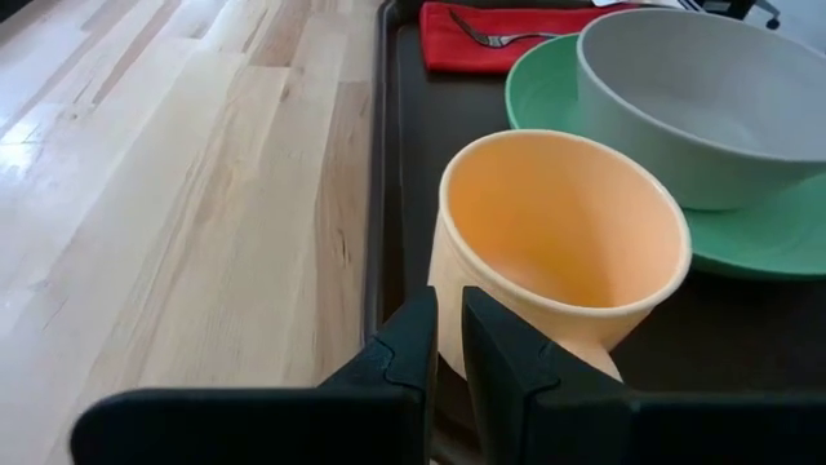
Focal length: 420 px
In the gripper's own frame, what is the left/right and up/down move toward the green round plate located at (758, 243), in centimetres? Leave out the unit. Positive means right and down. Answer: [+19.3, +3.3]
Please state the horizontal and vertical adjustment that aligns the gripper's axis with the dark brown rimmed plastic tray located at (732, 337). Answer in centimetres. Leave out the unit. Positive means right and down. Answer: [+15.8, +7.0]
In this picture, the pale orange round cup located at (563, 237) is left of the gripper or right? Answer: right
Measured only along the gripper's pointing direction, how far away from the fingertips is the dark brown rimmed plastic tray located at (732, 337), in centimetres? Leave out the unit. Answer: 9.2
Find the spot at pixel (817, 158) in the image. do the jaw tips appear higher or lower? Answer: Lower.
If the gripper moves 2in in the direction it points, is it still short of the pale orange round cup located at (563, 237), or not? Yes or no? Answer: Yes.
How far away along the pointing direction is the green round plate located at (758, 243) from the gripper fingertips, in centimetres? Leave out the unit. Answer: 13.4
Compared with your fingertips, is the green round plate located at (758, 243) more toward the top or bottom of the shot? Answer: Top.
